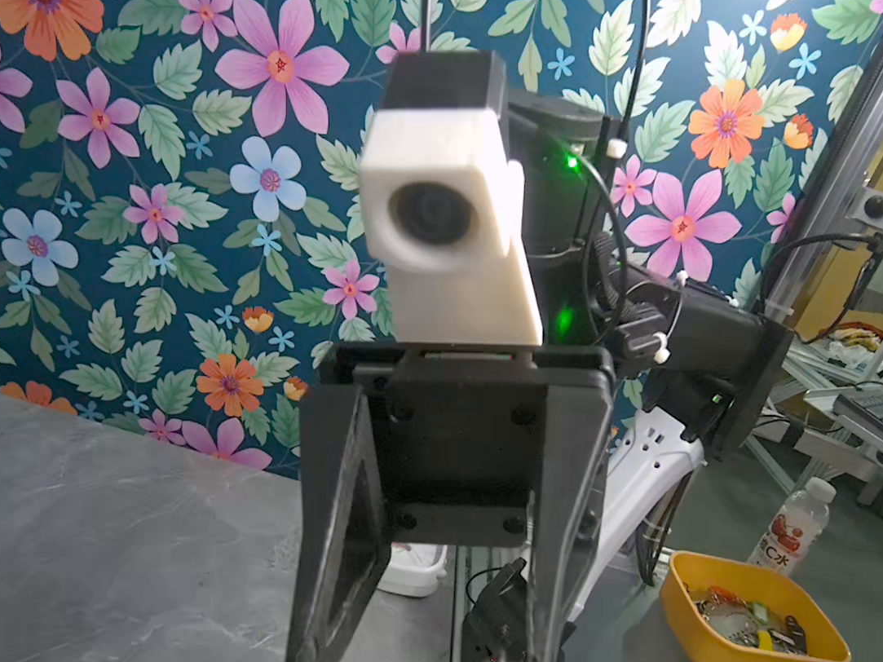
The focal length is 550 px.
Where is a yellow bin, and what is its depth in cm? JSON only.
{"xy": [723, 659], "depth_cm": 67.3}
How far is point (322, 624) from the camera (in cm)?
14.8
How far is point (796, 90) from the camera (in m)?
0.637
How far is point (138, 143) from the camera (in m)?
0.639
